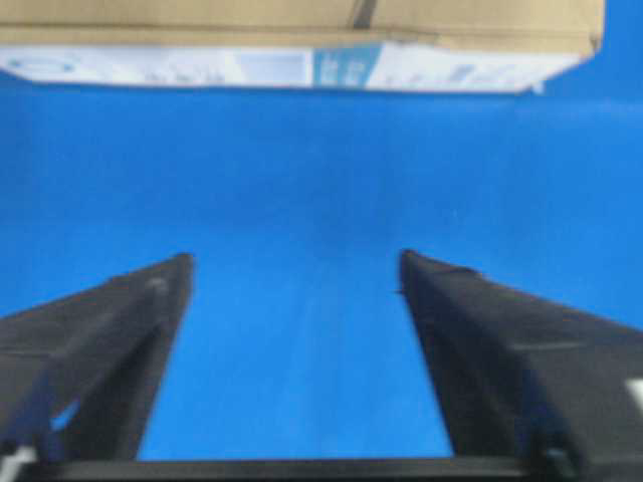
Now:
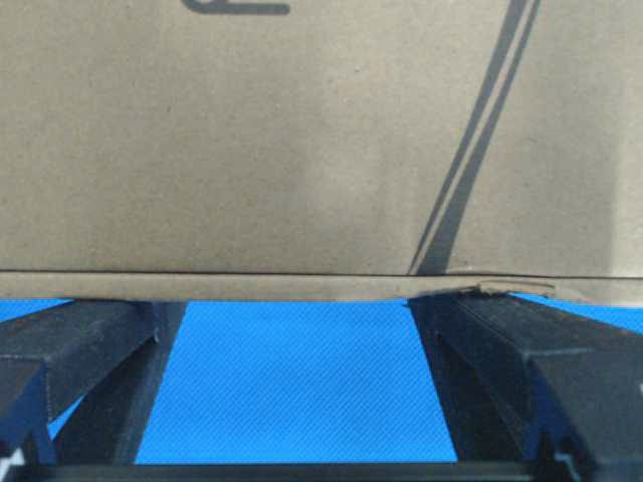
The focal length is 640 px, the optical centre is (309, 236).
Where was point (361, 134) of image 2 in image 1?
out of view
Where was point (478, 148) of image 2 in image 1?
out of view
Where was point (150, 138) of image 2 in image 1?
out of view
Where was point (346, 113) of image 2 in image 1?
out of view
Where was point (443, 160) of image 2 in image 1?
out of view
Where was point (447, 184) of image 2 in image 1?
out of view
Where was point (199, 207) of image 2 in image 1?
out of view
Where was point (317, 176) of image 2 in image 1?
out of view
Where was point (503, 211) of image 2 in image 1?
out of view
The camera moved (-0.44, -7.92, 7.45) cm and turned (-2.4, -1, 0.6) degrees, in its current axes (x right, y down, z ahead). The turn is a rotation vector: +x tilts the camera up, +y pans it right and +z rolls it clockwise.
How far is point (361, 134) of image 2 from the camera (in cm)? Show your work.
Same point in image 1: out of view, so can't triangulate
Depth by eye ≈ 11.8 cm
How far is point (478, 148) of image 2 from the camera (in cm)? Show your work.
Same point in image 1: out of view, so can't triangulate
Depth by eye ≈ 11.8 cm
